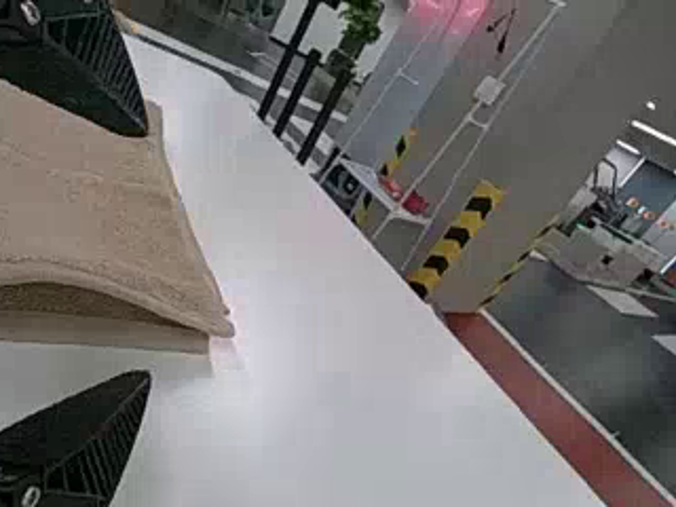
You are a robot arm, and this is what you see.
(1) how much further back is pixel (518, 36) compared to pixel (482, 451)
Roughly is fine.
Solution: 1.8m
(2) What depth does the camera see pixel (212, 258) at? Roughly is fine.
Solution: 0.4m
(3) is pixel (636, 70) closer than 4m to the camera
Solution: yes
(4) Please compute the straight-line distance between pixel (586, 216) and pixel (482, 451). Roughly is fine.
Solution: 9.1m
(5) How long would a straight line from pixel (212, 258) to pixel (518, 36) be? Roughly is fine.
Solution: 2.3m
